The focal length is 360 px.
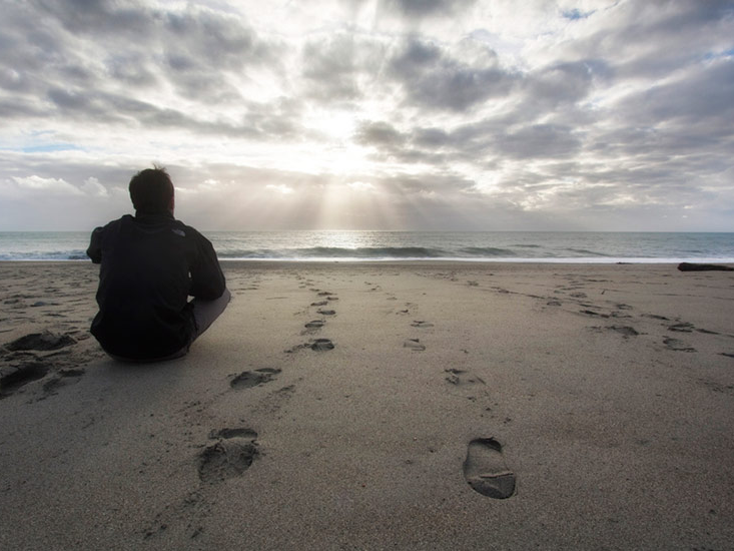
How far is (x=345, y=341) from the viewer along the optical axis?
3177mm

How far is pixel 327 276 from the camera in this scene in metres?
8.56

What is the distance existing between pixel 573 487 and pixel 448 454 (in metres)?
0.49

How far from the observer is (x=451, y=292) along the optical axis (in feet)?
19.4

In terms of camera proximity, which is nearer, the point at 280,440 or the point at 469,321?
the point at 280,440

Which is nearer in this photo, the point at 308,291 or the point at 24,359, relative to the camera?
the point at 24,359

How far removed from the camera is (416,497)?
4.42 ft

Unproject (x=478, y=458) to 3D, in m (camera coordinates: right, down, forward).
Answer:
(0.49, 0.81, 1.58)

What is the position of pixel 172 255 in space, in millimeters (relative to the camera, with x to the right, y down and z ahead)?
(-1296, -128, 2419)

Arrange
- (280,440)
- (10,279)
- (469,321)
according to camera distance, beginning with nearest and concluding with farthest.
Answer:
(280,440), (469,321), (10,279)

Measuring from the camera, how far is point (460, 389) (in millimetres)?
2222

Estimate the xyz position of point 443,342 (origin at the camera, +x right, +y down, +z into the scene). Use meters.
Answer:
(0.66, 0.58, 3.14)

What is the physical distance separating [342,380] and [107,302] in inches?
62.8

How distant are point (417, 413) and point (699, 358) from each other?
237 cm

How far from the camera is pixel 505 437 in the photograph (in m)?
1.71

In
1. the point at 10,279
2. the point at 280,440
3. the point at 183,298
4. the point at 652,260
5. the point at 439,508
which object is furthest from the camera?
the point at 652,260

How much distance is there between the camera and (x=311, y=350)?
295 centimetres

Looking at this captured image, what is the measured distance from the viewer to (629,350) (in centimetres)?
290

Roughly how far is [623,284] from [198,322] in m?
7.45

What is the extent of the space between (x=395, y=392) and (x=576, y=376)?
1253mm

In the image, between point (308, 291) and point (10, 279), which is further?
point (10, 279)

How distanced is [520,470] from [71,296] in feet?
21.7

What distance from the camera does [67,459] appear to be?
1.58m
